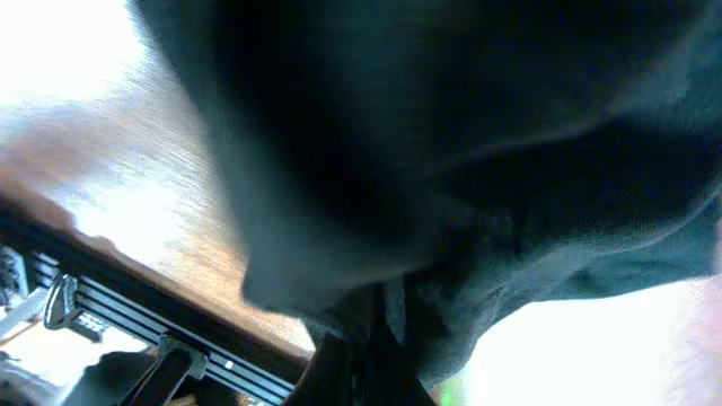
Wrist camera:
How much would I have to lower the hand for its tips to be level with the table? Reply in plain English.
The tool tip's height over the table is 11.6 centimeters.
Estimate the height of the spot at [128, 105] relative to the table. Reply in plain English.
Relative to the table, the height of the spot at [128, 105] is 0.0 centimeters.
